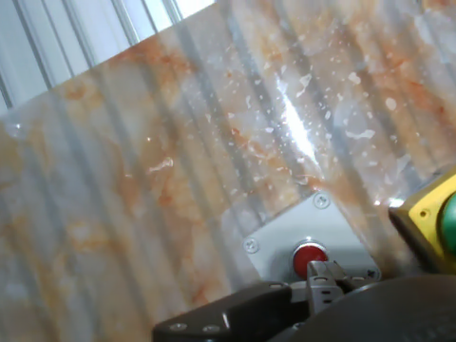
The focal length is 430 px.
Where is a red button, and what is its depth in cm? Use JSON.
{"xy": [310, 252], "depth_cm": 29.0}
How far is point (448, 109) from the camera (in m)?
0.378
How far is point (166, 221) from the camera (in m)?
0.399
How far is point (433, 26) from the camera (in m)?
0.381
